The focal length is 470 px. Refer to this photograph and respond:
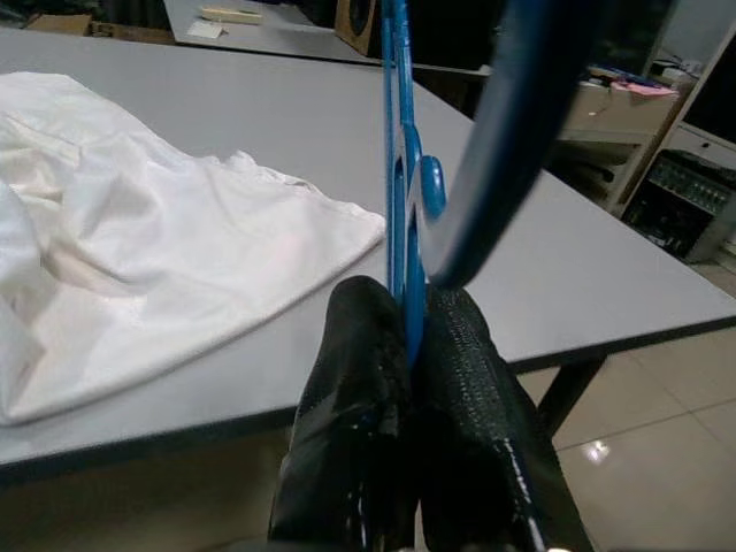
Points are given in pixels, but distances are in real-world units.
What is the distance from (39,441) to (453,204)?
19.8 cm

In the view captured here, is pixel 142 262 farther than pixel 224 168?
No

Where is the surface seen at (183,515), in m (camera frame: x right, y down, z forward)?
(-0.328, 0.443, 0.815)

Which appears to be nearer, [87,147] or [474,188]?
[474,188]

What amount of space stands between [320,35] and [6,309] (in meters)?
0.959

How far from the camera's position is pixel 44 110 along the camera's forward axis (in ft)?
1.387

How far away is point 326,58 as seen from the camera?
84.1cm

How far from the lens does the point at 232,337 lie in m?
0.239

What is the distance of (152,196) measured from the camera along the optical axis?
32.5cm

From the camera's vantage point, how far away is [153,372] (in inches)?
8.36

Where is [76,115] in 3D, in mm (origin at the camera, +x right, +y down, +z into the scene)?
(-272, -143, 428)

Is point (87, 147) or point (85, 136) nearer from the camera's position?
point (87, 147)

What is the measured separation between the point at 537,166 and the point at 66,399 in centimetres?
21.2

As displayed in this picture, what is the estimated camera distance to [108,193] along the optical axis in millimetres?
281

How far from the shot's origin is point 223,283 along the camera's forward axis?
0.270 metres

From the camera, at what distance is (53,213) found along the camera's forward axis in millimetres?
290

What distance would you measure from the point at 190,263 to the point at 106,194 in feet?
0.219
